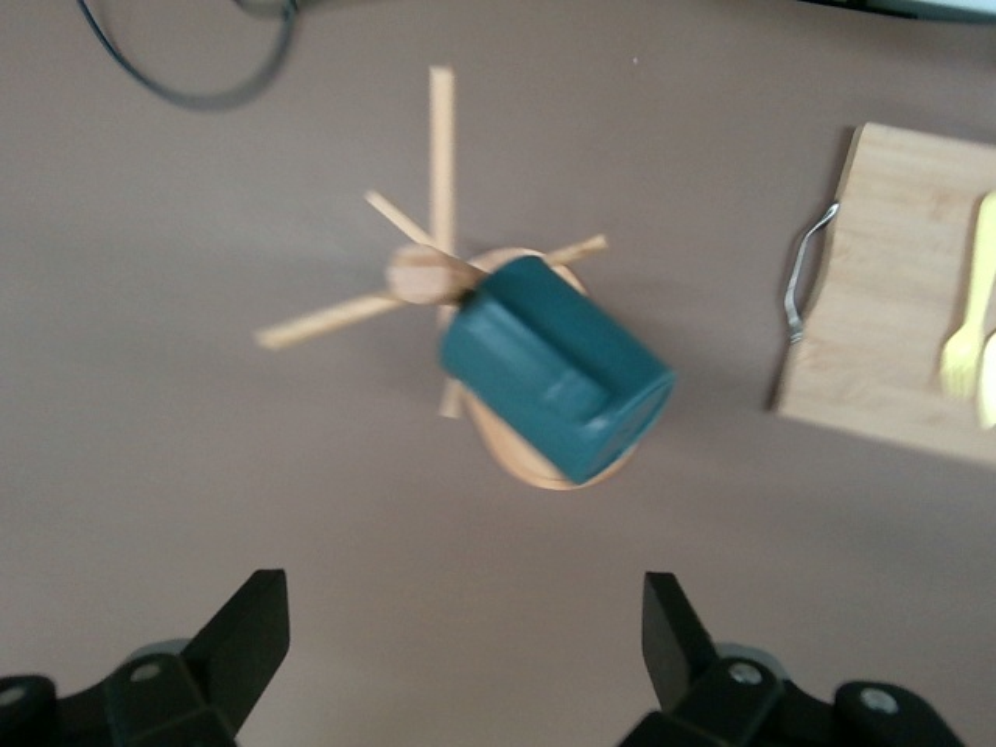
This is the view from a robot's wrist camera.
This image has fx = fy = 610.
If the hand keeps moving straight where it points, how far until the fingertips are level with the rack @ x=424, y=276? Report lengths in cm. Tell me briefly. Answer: Looks like 8.7 cm.
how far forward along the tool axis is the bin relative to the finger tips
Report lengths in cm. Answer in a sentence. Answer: I can't spot any bin.
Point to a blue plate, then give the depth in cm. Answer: No blue plate in view, so I can't say.
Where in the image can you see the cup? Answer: x=553, y=366
